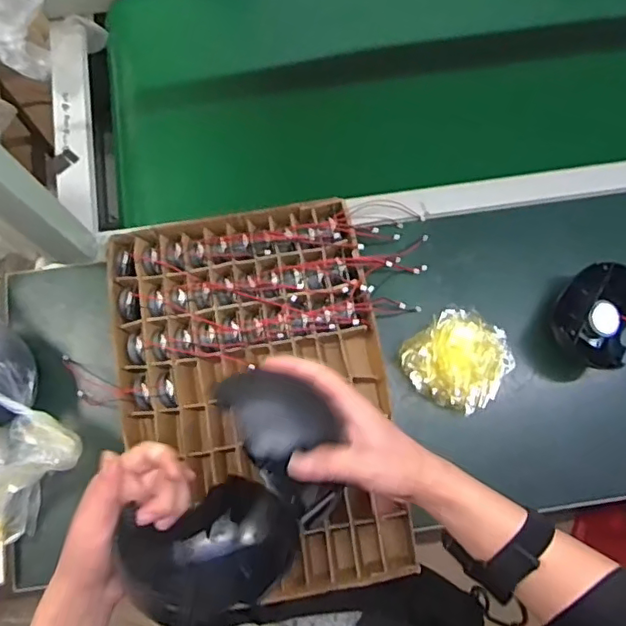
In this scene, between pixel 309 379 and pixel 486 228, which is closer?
pixel 309 379

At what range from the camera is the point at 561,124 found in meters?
0.86

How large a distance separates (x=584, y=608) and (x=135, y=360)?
531 millimetres

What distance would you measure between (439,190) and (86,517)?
61.3cm

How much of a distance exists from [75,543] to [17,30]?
2.460ft

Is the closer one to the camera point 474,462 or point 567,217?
point 474,462

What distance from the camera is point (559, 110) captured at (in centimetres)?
85.4

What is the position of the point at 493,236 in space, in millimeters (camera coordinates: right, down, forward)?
(251, -106, 801)

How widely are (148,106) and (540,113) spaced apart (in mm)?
594

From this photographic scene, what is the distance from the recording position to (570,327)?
69.9cm

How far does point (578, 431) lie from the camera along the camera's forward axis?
0.72m

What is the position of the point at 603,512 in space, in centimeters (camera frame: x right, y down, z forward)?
(67.7, 46.5, 134.5)

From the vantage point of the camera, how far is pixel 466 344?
653mm

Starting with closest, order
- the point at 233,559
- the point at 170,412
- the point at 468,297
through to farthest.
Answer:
the point at 233,559
the point at 170,412
the point at 468,297

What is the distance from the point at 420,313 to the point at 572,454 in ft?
0.84

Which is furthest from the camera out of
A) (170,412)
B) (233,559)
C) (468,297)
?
(468,297)

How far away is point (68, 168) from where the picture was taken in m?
0.89

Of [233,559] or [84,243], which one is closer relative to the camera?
[233,559]

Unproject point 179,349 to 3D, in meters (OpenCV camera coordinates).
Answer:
(-0.164, 0.045, 0.707)

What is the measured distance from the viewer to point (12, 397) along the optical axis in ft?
2.17

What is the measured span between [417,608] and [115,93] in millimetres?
837

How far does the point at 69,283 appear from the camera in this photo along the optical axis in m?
0.78

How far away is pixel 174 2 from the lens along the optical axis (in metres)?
0.92
